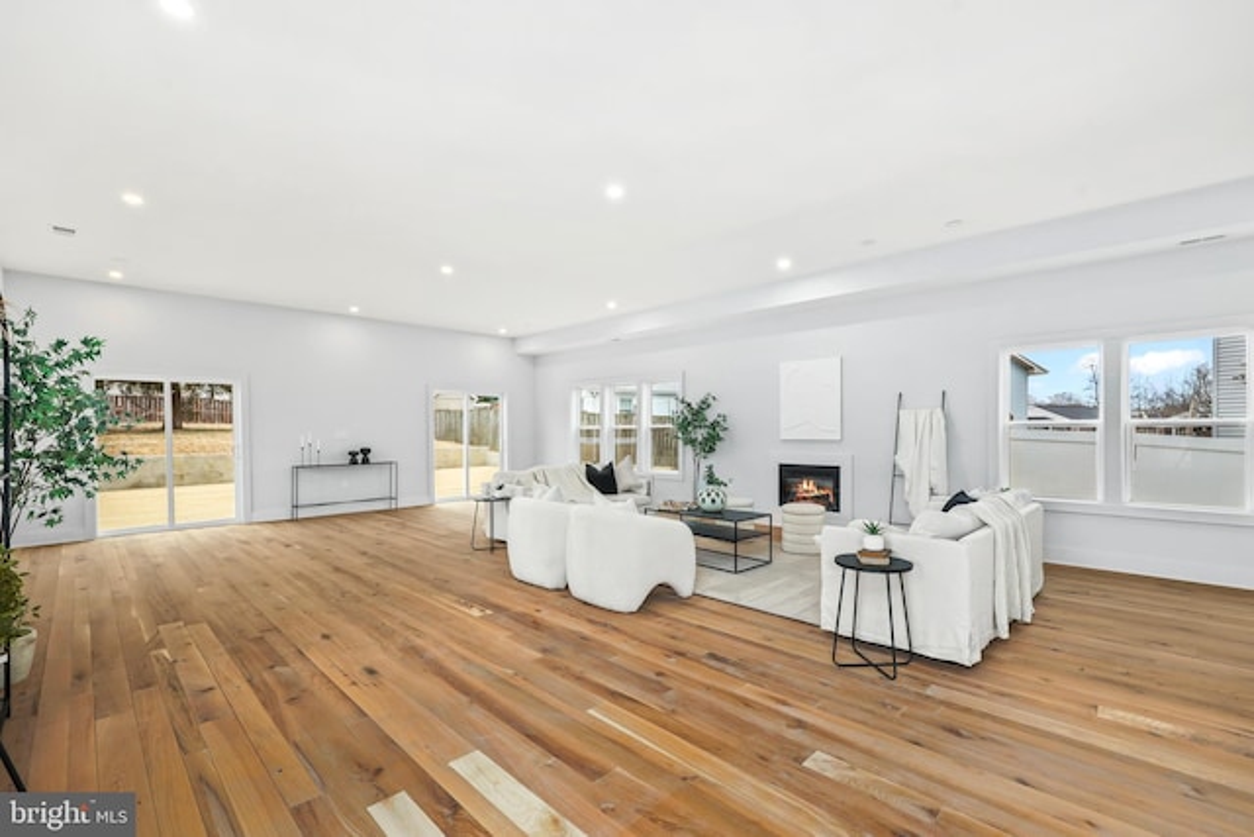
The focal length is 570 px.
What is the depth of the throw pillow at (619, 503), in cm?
431.6
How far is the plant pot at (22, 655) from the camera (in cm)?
289.8
